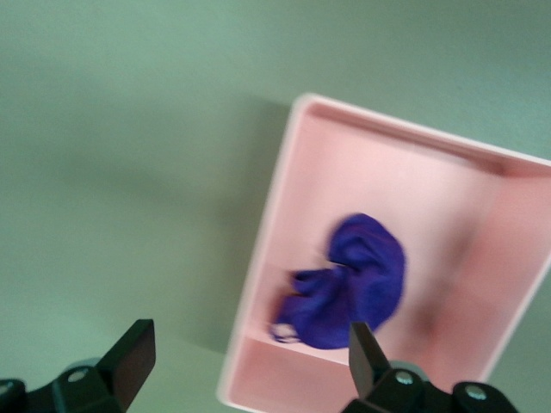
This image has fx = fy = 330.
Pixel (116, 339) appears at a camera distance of 46.1 centimeters.
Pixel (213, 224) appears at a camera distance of 40.1 centimeters.
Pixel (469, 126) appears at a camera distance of 34.6 centimeters.
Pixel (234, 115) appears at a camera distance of 36.3 centimeters.
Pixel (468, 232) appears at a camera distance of 37.5 centimeters.
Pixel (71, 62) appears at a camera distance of 36.1 centimeters.
